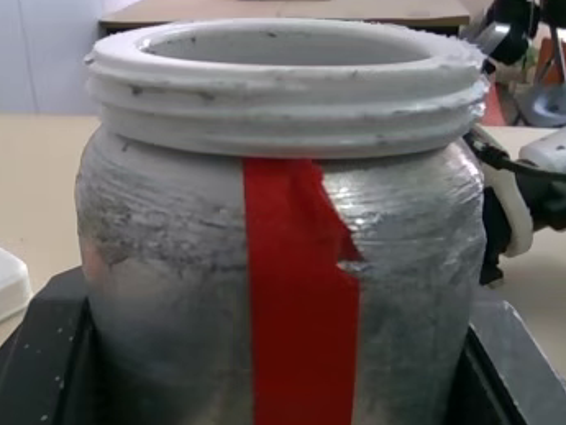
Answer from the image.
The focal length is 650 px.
1. What depth would a depth sensor at the camera report for the spot at pixel (112, 363) in inches?
2.7
2. So which is further, the spot at pixel (386, 301) or the spot at pixel (40, 92)?
spot at pixel (40, 92)
3. What's the length of the vector from the spot at pixel (207, 217) to the spot at pixel (558, 411) in inches?
1.5
4. Between the spot at pixel (207, 217) and the spot at pixel (560, 222), which is at greater depth?
spot at pixel (560, 222)
5. Estimate how far from the lens the spot at pixel (558, 411) is. Answer in inches.
2.5
6. Camera-to-spot at pixel (9, 406) range in inches?
2.3
7. dist the spot at pixel (9, 406) to the spot at pixel (112, 363) in inches?
0.5
